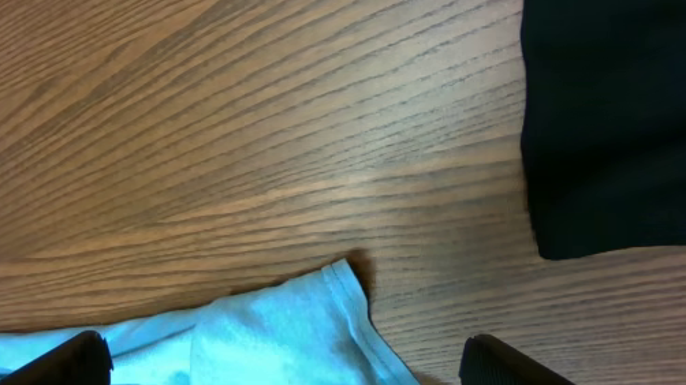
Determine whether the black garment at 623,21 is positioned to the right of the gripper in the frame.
Yes
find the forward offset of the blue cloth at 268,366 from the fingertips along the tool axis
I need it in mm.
Along the tool axis, the blue cloth at 268,366 sits beyond the tool tip by 119 mm.
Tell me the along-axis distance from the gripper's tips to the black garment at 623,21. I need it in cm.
The gripper's remaining advance to be level with the black garment at 623,21 is 13.9 cm.
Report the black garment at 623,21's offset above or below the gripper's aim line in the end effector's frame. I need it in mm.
The up/down move of the end effector in its own frame that lines it up with the black garment at 623,21 is 61 mm up.
